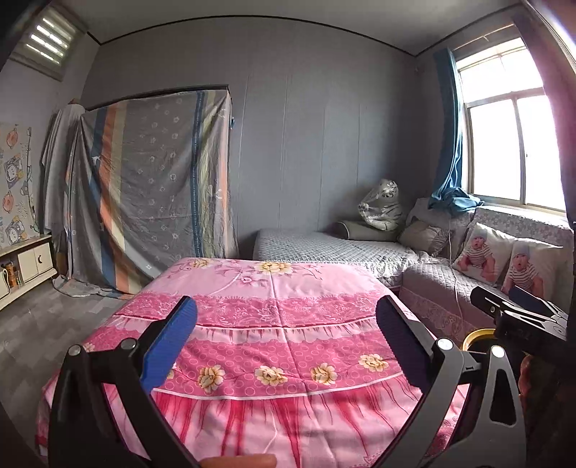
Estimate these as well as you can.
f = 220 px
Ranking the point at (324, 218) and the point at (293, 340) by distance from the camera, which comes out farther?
the point at (324, 218)
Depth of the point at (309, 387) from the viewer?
around 0.26 meters
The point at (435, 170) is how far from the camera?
around 2.13 meters
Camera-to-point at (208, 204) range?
around 1.51 meters
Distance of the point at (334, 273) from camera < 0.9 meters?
yes
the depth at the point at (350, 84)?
around 1.97 meters
